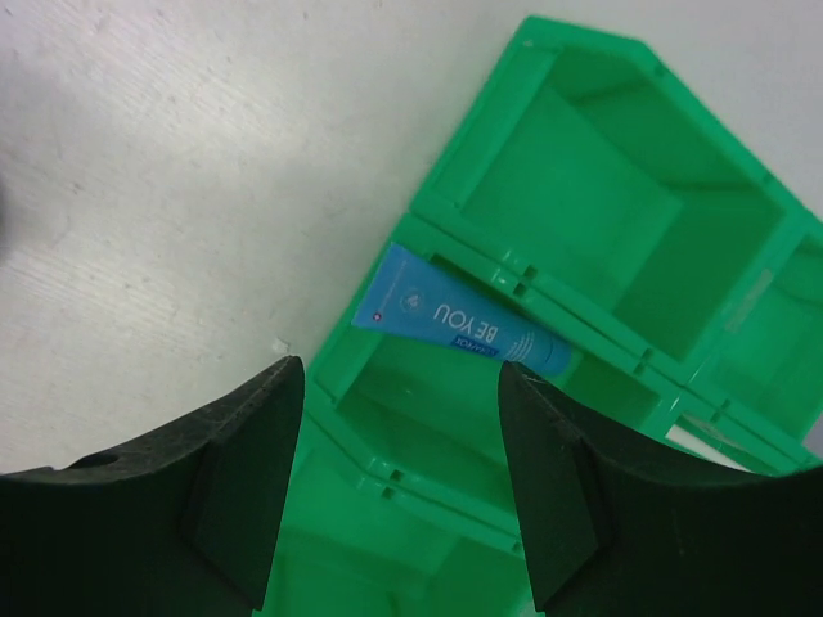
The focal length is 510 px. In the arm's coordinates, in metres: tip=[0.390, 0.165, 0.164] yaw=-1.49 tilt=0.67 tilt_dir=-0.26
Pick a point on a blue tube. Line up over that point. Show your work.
Blue tube: pixel (466, 325)
Where the gripper would land: (333, 273)
Gap right in the image: about 0.064 m
Gap up in the image: about -0.022 m
Image right, in the arm's axes = (cos(yaw), sin(yaw)) = (cos(-1.49), sin(-1.49)) = (0.081, -0.997)
Image up, in the arm's axes = (-sin(yaw), cos(yaw)) = (0.997, 0.081)
Move = gap right * image right + gap up * image up = 0.064 * (0.081, -0.997) + (-0.022) * (0.997, 0.081) = (-0.017, -0.066) m
Target = tip + move = (0.390, 0.165) + (-0.017, -0.066) = (0.373, 0.099) m
Distance to move = sqrt((-0.017)^2 + (-0.066)^2) = 0.068 m
Lined up before moving (within 0.02 m)? 0.068 >= 0.02, so no
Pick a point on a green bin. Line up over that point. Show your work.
Green bin: pixel (606, 193)
Where the gripper would land: (333, 273)
Gap right in the image: about 0.178 m
Gap up in the image: about 0.047 m
Image right, in the arm's axes = (cos(yaw), sin(yaw)) = (cos(-1.49), sin(-1.49)) = (0.081, -0.997)
Image up, in the arm's axes = (-sin(yaw), cos(yaw)) = (0.997, 0.081)
Move = gap right * image right + gap up * image up = 0.178 * (0.081, -0.997) + 0.047 * (0.997, 0.081) = (0.061, -0.174) m
Target = tip + move = (0.390, 0.165) + (0.061, -0.174) = (0.451, -0.009) m
Distance to move = sqrt(0.061^2 + (-0.174)^2) = 0.184 m
Lined up before moving (within 0.02 m)? 0.184 >= 0.02, so no
